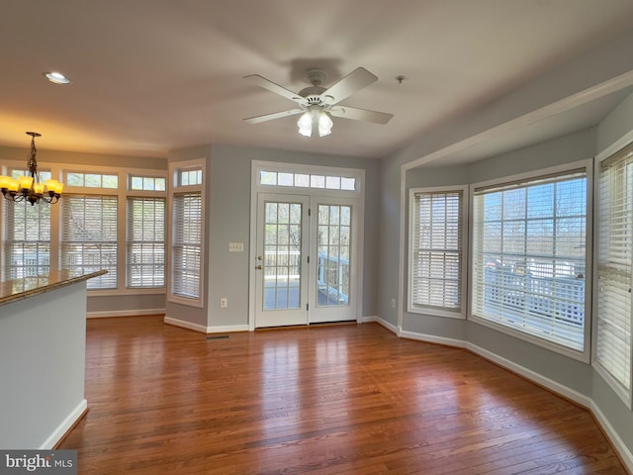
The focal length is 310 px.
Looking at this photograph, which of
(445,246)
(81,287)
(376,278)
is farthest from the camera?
(376,278)

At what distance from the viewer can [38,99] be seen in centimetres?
281

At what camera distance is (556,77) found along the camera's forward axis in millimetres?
2172

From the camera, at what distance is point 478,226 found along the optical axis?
3633mm

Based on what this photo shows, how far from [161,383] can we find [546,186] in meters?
3.98

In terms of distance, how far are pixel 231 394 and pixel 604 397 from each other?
2819mm

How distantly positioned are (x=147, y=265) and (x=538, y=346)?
17.7 feet

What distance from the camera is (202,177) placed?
425 centimetres

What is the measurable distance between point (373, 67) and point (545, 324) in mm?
2731

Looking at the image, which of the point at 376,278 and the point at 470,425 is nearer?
the point at 470,425

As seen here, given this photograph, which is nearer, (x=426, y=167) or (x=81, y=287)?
(x=81, y=287)

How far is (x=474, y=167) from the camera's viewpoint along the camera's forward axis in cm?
364

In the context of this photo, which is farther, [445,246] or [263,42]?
[445,246]

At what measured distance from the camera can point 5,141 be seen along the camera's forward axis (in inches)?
163

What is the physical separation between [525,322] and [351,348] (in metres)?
1.85

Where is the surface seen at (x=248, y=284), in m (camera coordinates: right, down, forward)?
(-0.96, 0.66, 4.32)

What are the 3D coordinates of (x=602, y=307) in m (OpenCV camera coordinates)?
(2.16, 0.53, 2.31)

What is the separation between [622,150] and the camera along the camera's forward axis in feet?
6.73

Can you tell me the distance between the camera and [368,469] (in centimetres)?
178

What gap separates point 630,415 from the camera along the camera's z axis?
185 centimetres

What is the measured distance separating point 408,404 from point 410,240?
2111 mm

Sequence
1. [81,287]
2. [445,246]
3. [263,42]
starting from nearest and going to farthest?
[263,42], [81,287], [445,246]

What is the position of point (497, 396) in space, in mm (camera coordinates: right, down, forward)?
(1557, 1362, 2631)
